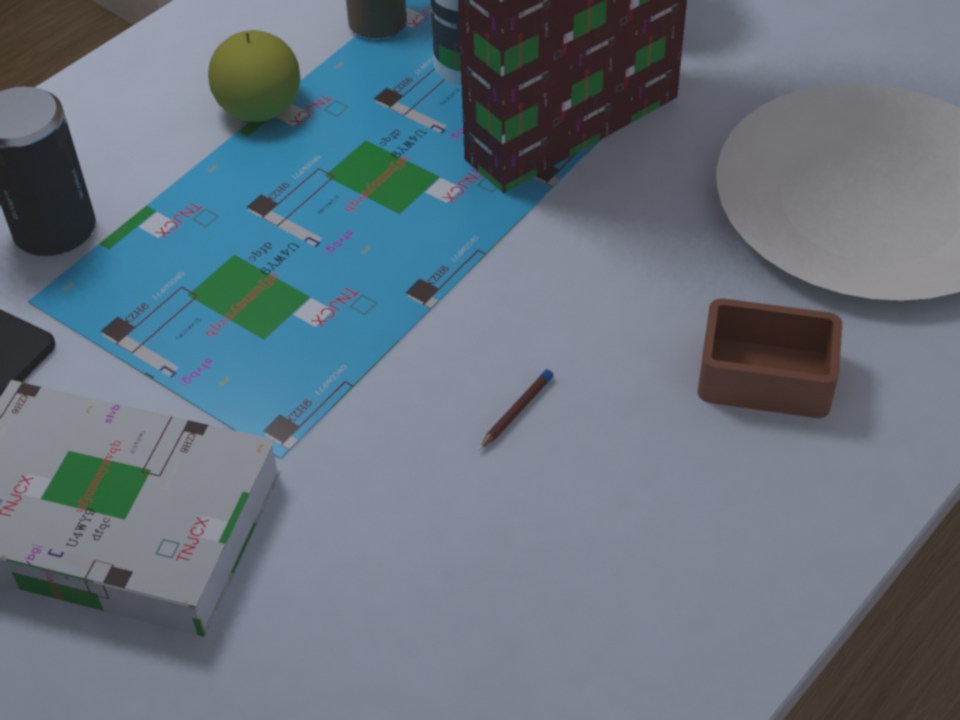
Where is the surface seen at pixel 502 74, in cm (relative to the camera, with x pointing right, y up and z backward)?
(1.7, 21.2, -112.6)

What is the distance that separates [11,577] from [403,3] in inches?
24.53

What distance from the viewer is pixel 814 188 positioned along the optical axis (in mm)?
1212

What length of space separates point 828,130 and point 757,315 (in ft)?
0.80

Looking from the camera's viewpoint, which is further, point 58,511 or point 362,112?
point 362,112

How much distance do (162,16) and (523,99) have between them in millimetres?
408

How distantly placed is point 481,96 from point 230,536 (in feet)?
1.32

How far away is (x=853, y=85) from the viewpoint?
1.27m

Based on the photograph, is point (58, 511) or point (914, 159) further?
point (914, 159)

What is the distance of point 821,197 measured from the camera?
1205 mm

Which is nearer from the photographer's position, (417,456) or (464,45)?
(417,456)

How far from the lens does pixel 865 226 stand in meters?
1.18

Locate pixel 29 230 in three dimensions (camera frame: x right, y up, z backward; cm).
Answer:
(-34.4, 9.9, -116.0)

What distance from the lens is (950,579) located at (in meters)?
1.77

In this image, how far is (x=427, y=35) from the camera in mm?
1353

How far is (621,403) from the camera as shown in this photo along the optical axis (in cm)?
108.0

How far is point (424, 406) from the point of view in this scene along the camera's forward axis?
3.549 ft

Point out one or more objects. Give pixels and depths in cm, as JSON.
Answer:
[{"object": "plate", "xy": [850, 189], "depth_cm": 121.0}, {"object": "can", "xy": [41, 175], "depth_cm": 112.1}]
